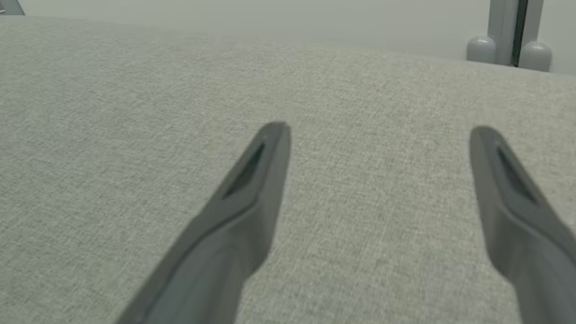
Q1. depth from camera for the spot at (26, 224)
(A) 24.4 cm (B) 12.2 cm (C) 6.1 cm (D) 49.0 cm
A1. A

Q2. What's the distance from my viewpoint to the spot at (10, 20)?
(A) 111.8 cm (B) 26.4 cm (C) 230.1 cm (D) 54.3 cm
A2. D

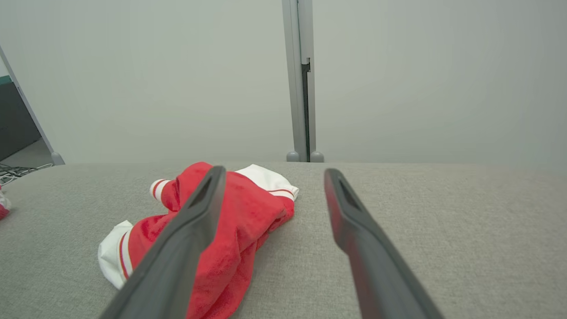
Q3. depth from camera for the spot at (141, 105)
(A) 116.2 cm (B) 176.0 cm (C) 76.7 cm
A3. C

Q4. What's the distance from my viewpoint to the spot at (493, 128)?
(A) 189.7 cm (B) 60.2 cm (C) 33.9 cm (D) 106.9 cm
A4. B

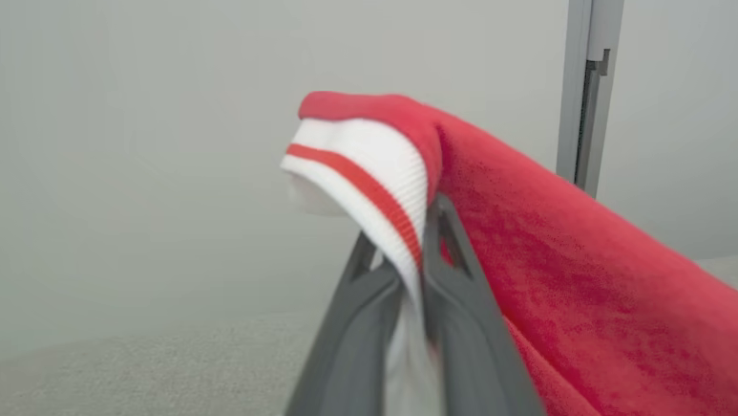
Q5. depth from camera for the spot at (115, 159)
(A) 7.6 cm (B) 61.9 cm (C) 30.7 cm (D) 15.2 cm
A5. B

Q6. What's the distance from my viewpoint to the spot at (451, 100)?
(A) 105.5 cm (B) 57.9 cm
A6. B

